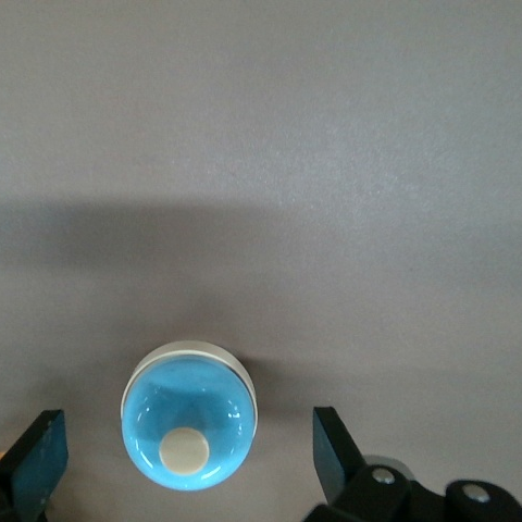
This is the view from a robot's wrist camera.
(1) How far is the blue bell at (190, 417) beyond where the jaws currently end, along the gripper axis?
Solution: 0.5 cm
